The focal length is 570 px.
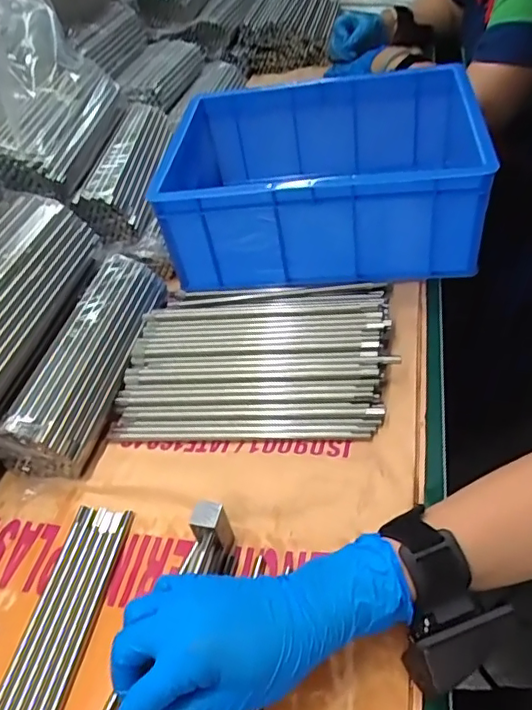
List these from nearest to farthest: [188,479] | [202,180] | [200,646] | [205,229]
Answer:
[200,646]
[188,479]
[205,229]
[202,180]

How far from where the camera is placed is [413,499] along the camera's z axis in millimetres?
426

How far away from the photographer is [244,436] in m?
0.496

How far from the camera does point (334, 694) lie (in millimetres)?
342

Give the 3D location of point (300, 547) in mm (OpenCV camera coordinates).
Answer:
(25, 140, 414)

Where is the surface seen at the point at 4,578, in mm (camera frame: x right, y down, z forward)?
(-200, 171, 435)

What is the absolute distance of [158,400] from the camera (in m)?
0.531

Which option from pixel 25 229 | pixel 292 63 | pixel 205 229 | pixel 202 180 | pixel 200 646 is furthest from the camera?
pixel 292 63

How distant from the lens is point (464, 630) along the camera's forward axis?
1.090 feet

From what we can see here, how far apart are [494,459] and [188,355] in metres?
1.372

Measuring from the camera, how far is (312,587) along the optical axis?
33.0cm

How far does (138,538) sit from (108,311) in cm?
22.9

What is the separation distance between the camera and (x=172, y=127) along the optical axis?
2.760 feet

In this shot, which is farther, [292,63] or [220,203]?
[292,63]

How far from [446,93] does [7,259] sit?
0.537 metres

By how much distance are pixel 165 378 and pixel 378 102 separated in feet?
1.450

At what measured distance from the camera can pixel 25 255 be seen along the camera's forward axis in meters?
0.508

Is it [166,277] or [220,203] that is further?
[166,277]

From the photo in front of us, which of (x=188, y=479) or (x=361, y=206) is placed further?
(x=361, y=206)

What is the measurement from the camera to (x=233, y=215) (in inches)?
22.67

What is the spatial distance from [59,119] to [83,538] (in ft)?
1.524

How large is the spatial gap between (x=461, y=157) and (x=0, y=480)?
2.110 feet

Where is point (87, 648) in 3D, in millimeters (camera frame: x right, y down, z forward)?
(-123, 203, 393)
